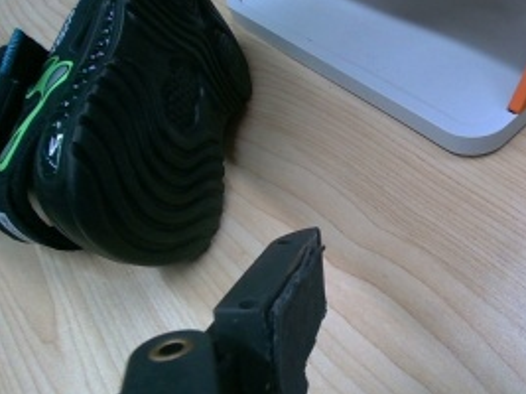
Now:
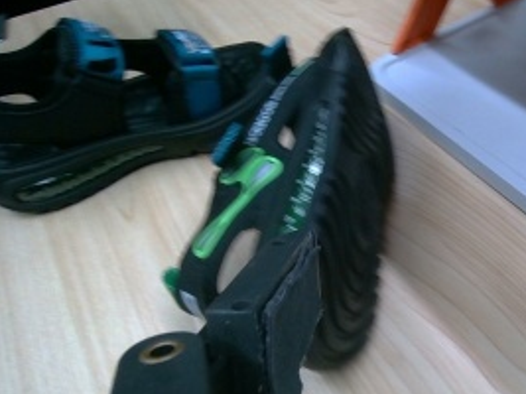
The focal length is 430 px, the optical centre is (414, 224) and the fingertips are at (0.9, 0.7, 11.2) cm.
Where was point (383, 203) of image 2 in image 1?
[233, 117]
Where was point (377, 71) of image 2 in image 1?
out of view
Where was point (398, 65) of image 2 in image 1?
out of view
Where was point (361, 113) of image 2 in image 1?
[163, 8]
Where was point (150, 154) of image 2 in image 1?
out of view
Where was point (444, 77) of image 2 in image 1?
out of view
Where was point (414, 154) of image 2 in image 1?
[272, 72]
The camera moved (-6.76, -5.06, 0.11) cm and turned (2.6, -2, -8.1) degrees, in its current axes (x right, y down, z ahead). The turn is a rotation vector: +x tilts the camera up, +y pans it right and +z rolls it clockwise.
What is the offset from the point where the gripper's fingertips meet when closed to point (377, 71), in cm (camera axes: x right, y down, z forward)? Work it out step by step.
Match in image 1: out of view, so can't triangulate
Estimated depth ~ 31.6 cm
Right of the camera = (x - centre x) * depth / focal length = (377 - 414) * 31.6 / 430 = -2.7 cm
Down from the camera = (y - centre y) * depth / focal length = (71 - 224) * 31.6 / 430 = -11.2 cm
Offset = (right, down, depth) - fingertips = (-2.7, -11.2, 31.6) - (0.9, 0.7, 11.2) = (-3.6, -11.9, 20.4) cm
If I closed now, would that point be between the fingertips? no
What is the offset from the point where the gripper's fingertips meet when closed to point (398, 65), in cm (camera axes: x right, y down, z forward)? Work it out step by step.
Match in image 1: out of view, so can't triangulate
Estimated depth ~ 32.1 cm
Right of the camera = (x - centre x) * depth / focal length = (398 - 414) * 32.1 / 430 = -1.2 cm
Down from the camera = (y - centre y) * depth / focal length = (65 - 224) * 32.1 / 430 = -11.9 cm
Offset = (right, down, depth) - fingertips = (-1.2, -11.9, 32.1) - (0.9, 0.7, 11.2) = (-2.1, -12.6, 20.9) cm
If I closed now, would that point be between the fingertips? no
